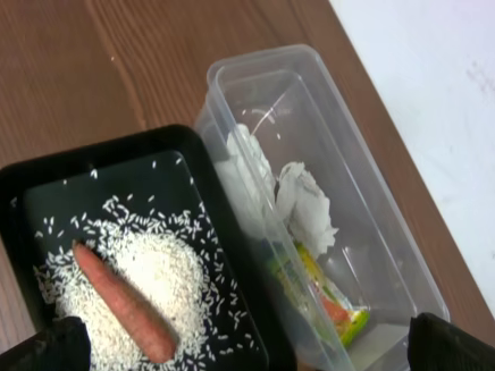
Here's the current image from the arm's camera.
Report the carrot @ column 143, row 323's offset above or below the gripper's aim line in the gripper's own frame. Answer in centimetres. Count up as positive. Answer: -15.6
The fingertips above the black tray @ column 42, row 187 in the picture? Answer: no
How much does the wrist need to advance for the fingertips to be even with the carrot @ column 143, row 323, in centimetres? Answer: 16.5
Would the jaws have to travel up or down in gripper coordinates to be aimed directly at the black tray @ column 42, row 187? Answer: down
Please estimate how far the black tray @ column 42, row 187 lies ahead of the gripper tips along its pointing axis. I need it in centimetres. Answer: 23.3
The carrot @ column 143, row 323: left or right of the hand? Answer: left
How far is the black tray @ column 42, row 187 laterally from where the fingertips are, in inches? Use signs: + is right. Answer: -7.2
